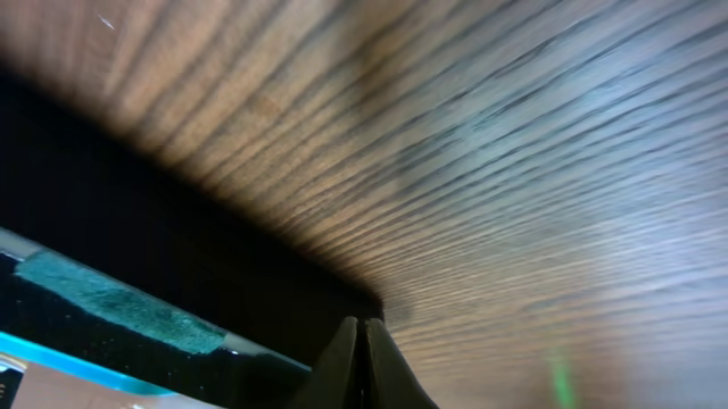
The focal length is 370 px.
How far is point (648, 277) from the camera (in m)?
0.125
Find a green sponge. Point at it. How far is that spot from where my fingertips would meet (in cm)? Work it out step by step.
Where the fingertips would meet: at (359, 338), depth: about 9.5 cm
Green sponge: at (117, 302), depth: about 16.5 cm
Ahead = object depth - fingertip depth = 16.5 - 9.5 = 7.0 cm
Right of the fingertips: about -11.0 cm
Down from the fingertips: about 1.0 cm
Distance = sqrt(ahead^2 + right^2 + down^2) = sqrt(7.0^2 + (-11.0)^2 + 1.0^2) = 13.1 cm
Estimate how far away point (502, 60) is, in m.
0.080
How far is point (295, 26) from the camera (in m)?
0.084
